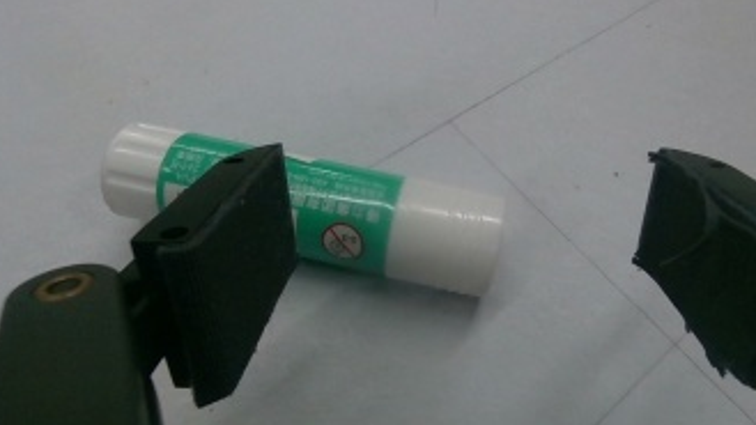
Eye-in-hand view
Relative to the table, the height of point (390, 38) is 0 inches.
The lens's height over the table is 5 inches.
